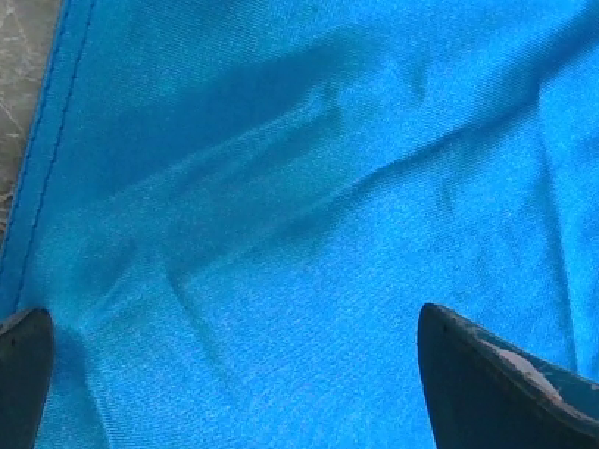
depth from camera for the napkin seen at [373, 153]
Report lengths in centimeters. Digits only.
16.5
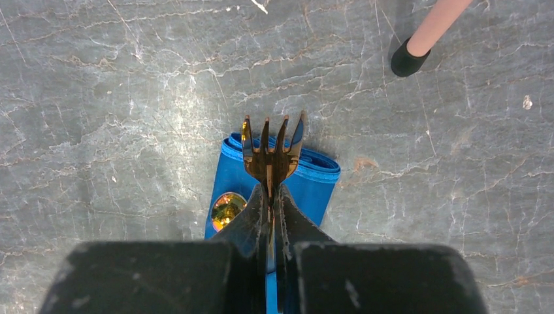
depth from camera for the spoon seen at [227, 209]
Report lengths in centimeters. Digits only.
21.4
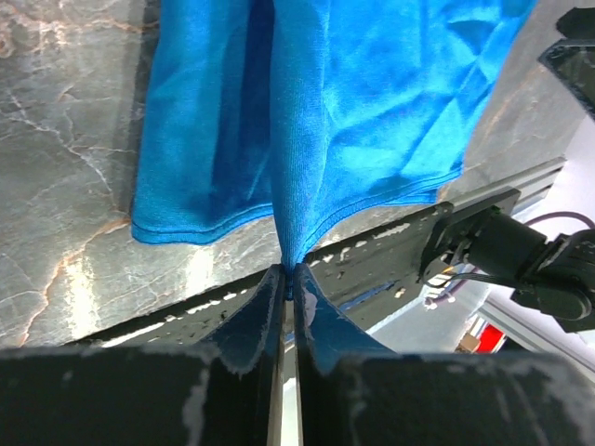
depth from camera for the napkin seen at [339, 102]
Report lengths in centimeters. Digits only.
18.0
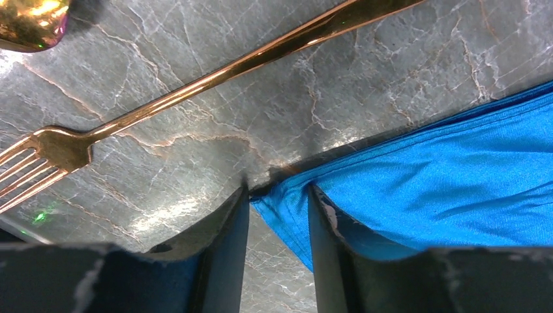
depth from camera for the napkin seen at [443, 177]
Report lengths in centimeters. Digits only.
14.3
